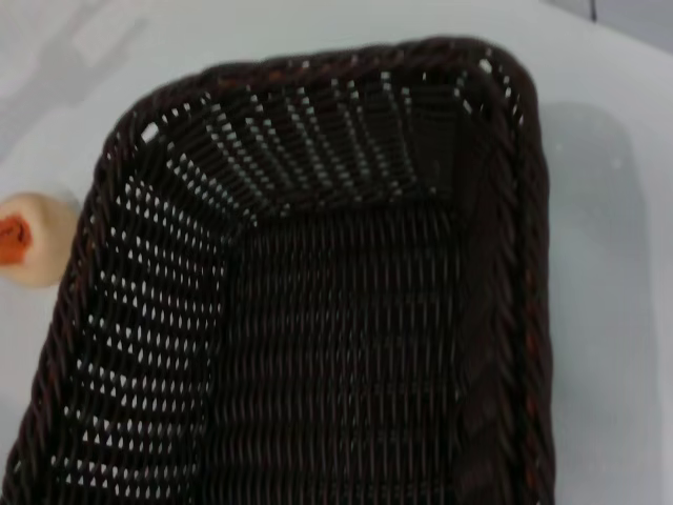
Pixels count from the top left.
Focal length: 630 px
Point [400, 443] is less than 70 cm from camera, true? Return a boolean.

true

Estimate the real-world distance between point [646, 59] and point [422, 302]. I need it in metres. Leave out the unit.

0.171

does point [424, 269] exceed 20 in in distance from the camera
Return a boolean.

false

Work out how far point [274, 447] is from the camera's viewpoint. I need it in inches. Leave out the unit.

12.7

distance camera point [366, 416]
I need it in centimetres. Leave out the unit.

31.1

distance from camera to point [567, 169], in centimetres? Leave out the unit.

32.6

